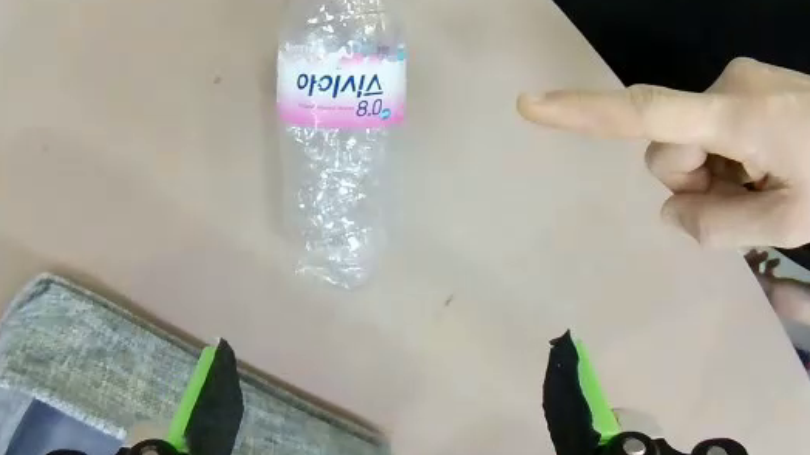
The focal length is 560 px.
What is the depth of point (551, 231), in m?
0.34
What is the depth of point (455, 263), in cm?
33.2
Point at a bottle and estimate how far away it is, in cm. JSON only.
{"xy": [340, 118], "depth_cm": 23.4}
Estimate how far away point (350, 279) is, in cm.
28.3
